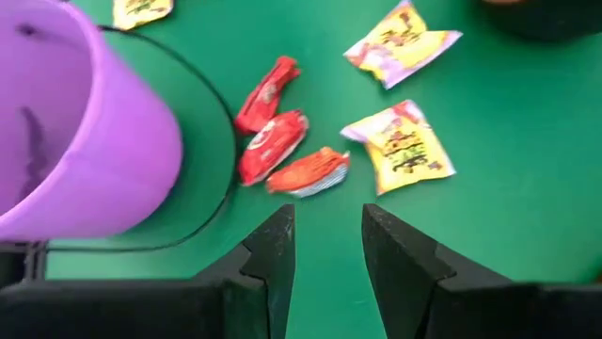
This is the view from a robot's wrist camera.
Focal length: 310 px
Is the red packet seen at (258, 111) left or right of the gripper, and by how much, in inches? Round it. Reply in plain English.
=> With respect to the gripper tips, the lateral displacement of the red packet seen at (258, 111) is 2 in to the left.
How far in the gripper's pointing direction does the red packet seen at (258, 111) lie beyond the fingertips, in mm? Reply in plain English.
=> The gripper's remaining advance to be level with the red packet seen at (258, 111) is 192 mm.
